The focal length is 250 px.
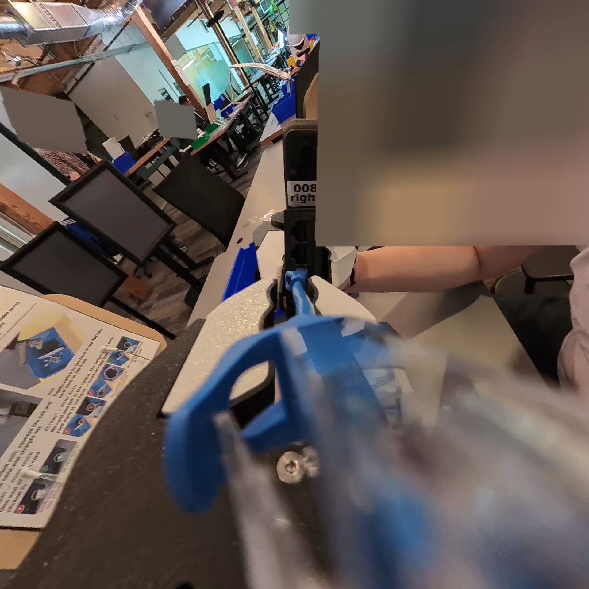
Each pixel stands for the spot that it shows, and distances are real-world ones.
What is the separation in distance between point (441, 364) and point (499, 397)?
0.242 ft

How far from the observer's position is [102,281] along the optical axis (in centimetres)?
104.0

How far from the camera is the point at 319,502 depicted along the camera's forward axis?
45 millimetres

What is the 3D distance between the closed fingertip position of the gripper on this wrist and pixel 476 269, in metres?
0.358

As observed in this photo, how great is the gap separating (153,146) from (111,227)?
2.437 m

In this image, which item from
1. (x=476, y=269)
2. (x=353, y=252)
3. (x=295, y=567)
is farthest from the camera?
(x=476, y=269)

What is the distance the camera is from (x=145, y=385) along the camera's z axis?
0.069 metres

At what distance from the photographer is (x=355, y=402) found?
0.064m

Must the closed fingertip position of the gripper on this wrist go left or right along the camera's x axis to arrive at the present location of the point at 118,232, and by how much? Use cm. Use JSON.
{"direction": "left", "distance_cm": 63.4}

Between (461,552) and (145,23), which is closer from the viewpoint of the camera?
(461,552)

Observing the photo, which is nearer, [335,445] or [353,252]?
[335,445]

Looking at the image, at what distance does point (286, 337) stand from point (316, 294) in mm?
48

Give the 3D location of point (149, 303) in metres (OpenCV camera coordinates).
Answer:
(-1.743, 0.105, 2.965)

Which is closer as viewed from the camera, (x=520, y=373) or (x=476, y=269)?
(x=520, y=373)

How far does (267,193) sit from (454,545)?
1347 mm

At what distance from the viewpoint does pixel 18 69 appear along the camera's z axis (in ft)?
13.269

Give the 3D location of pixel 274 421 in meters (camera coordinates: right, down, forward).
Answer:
(-0.005, 0.033, 0.064)

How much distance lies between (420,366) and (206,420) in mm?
63

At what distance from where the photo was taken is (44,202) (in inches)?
161.40

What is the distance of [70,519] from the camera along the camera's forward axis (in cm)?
4.5

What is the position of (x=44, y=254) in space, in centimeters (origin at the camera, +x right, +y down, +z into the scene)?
(-90.8, -14.5, 89.6)

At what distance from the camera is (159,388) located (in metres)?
0.068

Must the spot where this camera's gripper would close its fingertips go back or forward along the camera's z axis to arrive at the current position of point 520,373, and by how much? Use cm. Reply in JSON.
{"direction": "forward", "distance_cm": 16.5}

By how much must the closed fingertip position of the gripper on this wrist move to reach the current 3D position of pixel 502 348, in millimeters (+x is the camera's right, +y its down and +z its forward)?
(283, 81, 190)

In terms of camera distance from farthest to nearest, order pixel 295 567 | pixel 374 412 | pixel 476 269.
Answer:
pixel 476 269
pixel 374 412
pixel 295 567

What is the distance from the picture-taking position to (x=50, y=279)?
0.899 meters

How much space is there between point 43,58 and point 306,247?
738.3cm
